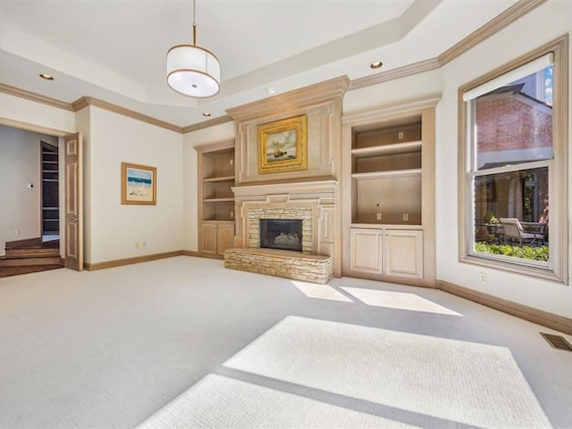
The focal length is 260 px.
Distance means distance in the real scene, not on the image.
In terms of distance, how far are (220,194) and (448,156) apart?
4638mm

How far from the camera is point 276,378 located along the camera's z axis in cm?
162

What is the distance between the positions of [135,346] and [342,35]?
4171 mm

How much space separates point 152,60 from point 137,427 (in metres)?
4.49

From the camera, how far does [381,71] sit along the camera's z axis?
379 centimetres

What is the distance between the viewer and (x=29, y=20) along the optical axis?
9.70ft

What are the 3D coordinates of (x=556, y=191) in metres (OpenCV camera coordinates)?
(2.42, -0.21, 2.41)

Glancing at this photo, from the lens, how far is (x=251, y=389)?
1508 millimetres

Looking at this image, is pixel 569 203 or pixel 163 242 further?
pixel 163 242

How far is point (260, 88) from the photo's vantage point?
417cm

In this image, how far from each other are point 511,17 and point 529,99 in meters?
0.85

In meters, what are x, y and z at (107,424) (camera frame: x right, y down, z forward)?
(-0.89, 1.04, 1.24)

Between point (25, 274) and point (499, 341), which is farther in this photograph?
point (25, 274)

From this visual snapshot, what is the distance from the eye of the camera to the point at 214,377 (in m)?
1.61

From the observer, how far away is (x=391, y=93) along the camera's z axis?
3.87 meters

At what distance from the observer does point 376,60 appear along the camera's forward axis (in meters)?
3.52

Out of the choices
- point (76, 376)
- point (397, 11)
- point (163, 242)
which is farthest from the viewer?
point (163, 242)

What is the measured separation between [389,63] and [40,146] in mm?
8338

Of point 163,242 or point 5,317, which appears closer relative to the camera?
point 5,317

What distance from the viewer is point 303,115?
440cm

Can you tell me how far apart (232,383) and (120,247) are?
444 centimetres

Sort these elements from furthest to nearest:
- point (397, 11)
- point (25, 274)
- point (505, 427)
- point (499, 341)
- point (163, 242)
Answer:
1. point (163, 242)
2. point (25, 274)
3. point (397, 11)
4. point (499, 341)
5. point (505, 427)

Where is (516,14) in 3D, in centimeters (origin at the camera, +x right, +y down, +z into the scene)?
(228, -198, 265)
